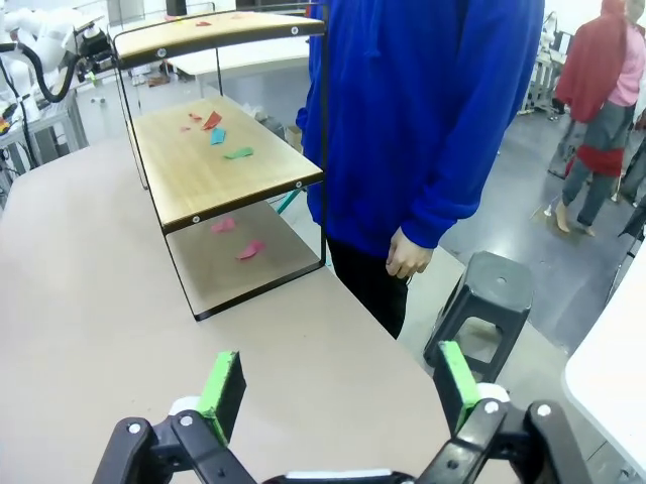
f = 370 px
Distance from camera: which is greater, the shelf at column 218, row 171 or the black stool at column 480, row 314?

The black stool, it's more distant.

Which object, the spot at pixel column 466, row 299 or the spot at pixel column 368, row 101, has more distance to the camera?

My answer is the spot at pixel column 466, row 299.

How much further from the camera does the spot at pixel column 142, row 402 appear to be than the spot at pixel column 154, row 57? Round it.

Around 11 centimeters, I think.

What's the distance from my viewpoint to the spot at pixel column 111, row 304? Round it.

Approximately 48 centimeters.

